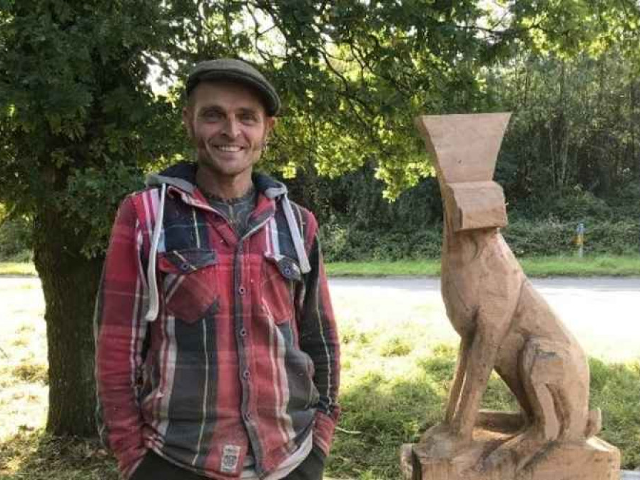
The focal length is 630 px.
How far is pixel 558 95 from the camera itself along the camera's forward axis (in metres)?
20.3

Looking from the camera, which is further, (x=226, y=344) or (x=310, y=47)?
(x=310, y=47)

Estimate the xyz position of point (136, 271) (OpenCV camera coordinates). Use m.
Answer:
(-0.44, 0.08, 1.52)

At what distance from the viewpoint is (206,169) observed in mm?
1636

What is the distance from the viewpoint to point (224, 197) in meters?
1.66

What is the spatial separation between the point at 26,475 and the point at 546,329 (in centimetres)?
350

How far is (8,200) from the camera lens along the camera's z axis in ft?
13.1

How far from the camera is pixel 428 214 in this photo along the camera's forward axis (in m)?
19.2

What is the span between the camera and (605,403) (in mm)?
4982

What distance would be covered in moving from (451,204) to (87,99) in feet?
5.43

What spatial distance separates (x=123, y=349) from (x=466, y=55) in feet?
9.22

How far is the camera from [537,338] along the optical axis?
2.54 metres

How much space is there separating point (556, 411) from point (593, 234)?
1631 centimetres

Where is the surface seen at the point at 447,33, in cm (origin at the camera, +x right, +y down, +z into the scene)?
(70, -114, 349)

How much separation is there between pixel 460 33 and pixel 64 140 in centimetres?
253

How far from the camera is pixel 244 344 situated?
4.99 ft

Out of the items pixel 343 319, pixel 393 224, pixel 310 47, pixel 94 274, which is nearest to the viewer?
pixel 310 47

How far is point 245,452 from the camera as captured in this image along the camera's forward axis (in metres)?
1.50

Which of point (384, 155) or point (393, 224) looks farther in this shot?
point (393, 224)

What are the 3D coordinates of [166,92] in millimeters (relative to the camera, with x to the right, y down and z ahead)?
(-939, -904, 3886)

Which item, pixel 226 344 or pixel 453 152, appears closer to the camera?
pixel 226 344

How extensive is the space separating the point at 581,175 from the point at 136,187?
20.7 metres

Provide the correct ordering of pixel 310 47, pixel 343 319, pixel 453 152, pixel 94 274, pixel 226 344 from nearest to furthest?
pixel 226 344, pixel 453 152, pixel 310 47, pixel 94 274, pixel 343 319
